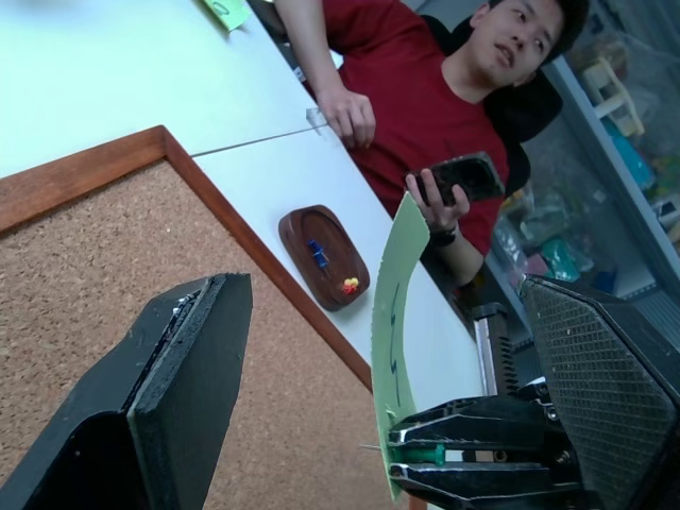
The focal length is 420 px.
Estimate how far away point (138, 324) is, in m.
0.070
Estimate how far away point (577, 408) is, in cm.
8.0
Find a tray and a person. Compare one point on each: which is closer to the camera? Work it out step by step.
Tray: at (303, 228), depth ~ 34.9 cm
Person: at (424, 96), depth ~ 84.1 cm
Comparison: 34.9 < 84.1
Closer: tray
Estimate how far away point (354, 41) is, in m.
0.854
